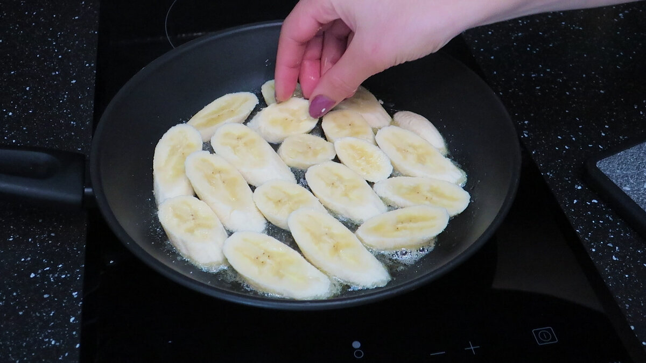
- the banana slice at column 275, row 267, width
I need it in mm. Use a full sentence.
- The banana slice at column 275, row 267 is approximately 29 mm in width.
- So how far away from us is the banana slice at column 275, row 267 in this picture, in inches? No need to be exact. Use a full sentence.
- The banana slice at column 275, row 267 is at a depth of 20 in.
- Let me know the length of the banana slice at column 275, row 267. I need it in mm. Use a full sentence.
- The true length of the banana slice at column 275, row 267, not its pixel size, is 67 mm.
